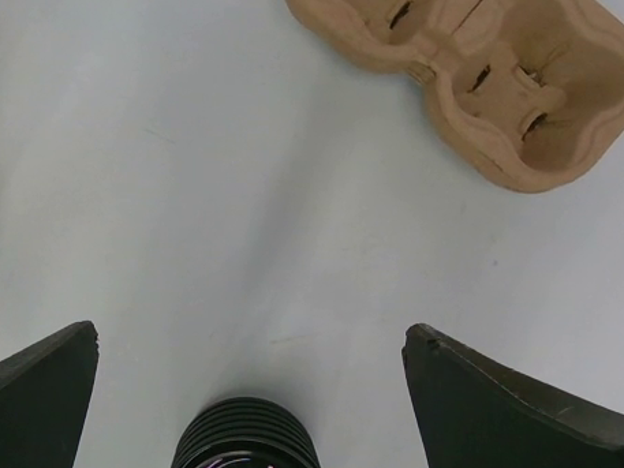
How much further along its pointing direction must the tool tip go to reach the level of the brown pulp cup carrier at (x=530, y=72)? About 224 mm
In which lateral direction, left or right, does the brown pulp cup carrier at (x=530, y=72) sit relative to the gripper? Right
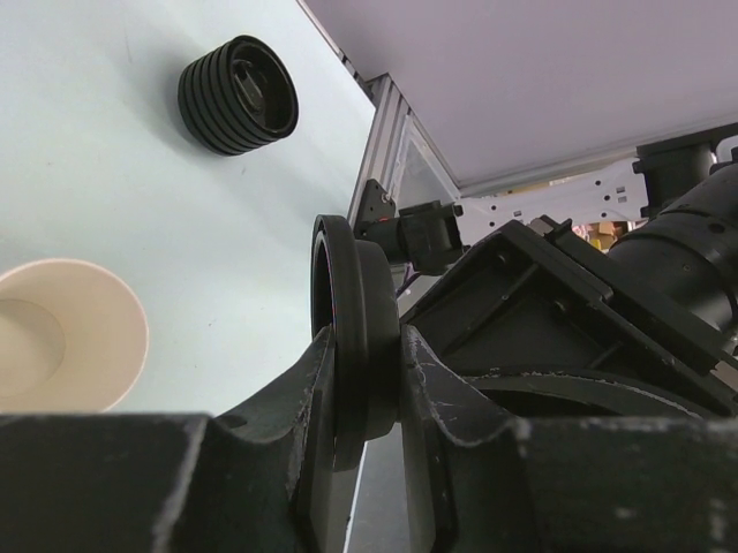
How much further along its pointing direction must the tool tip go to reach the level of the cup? About 88 mm
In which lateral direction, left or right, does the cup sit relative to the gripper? Left
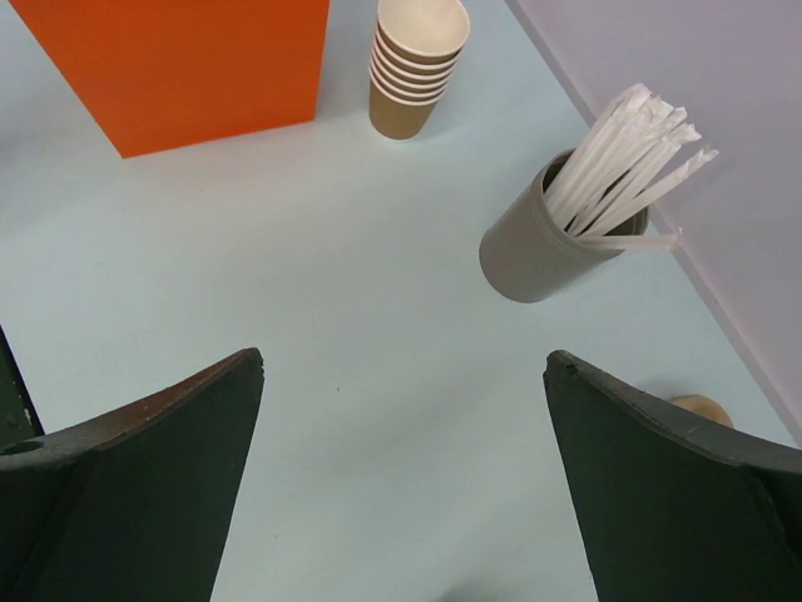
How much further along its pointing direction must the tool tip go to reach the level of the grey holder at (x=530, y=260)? About 250 mm
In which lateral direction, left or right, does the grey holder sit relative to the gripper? Right
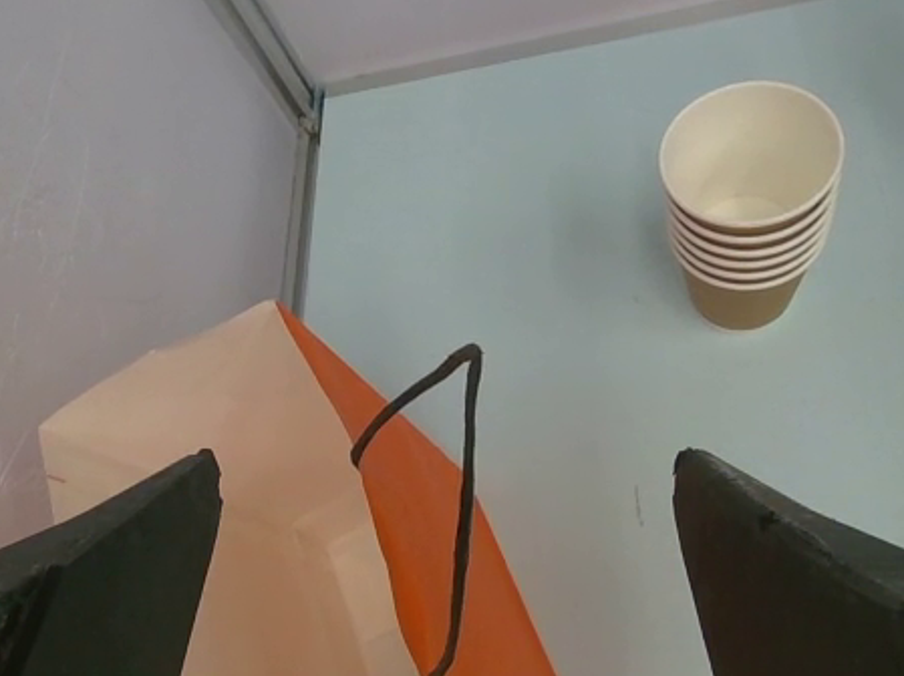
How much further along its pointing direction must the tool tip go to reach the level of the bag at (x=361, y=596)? About 133 mm
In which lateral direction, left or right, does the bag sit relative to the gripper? Left
